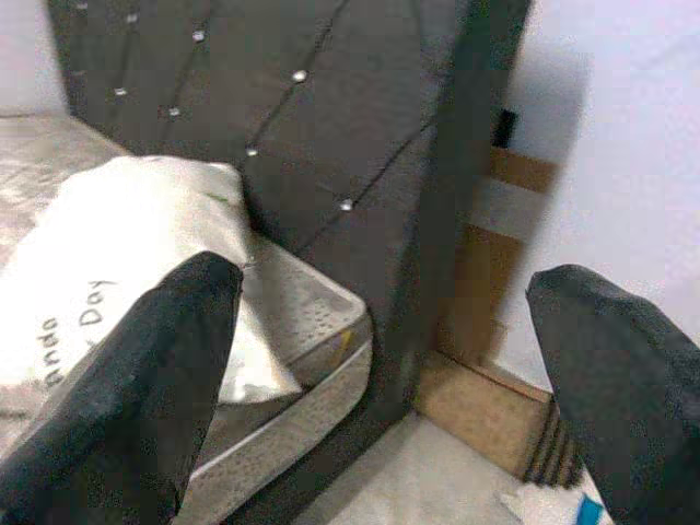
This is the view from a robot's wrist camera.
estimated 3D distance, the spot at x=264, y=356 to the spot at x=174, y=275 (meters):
0.423
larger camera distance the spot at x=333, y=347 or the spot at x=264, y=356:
spot at x=333, y=347
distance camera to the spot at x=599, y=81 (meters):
0.820
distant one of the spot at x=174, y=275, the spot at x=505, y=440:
spot at x=505, y=440
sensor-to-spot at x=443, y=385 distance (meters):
1.016
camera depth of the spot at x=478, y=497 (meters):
0.904
